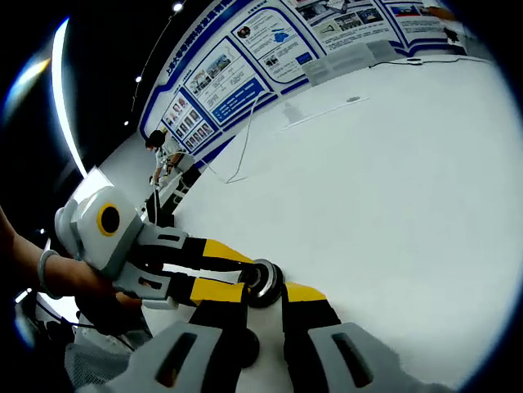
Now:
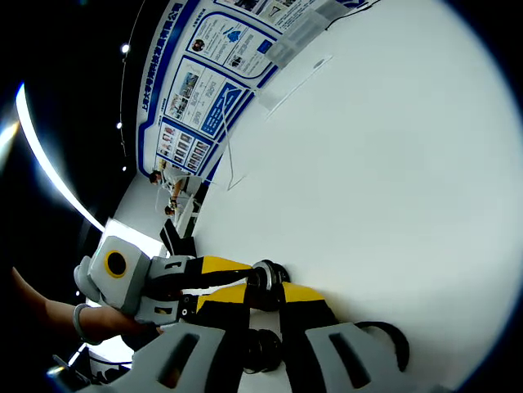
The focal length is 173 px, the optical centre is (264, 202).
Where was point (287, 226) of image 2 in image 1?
[286, 237]
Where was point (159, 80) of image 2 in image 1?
[193, 51]
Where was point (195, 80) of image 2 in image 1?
[226, 64]
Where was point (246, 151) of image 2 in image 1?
[255, 152]
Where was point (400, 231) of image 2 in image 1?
[387, 270]
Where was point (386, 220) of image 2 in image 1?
[379, 259]
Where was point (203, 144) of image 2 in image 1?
[209, 127]
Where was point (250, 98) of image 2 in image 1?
[269, 101]
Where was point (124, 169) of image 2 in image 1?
[126, 123]
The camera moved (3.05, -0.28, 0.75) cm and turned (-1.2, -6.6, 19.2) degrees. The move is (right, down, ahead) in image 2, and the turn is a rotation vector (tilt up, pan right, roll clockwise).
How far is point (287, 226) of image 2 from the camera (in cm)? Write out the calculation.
Same point in image 1: (286, 237)
Lens distortion: small
Without the rotation = (286, 237) rotated by (1.2, 6.6, -19.2) degrees = (316, 221)
Disparity in x = 316 - 287 = 29 px
Pixels from centre = 316 - 264 = 52 px
Depth = (focal length · move right - pixels from centre · move ahead) / disparity = (173 · 3.05 - 52 · 0.75) / 29 = (527.65 - 39) / 29 = 488.65 / 29 = 16.8 cm
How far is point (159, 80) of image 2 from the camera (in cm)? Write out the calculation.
Same point in image 1: (193, 51)
Lens distortion: too large to triangulate
Depth by eye ≈ 171.7 cm
